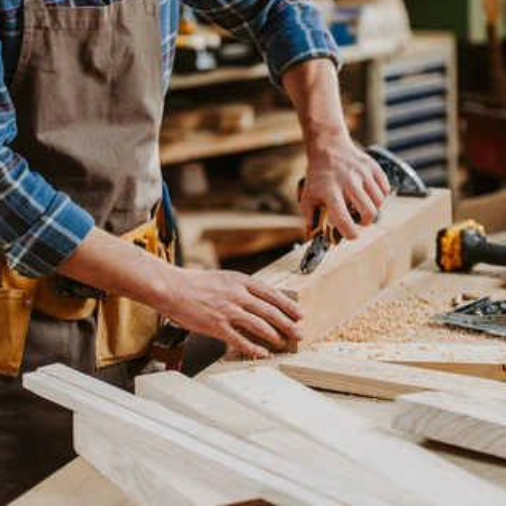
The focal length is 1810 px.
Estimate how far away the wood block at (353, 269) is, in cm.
208.0
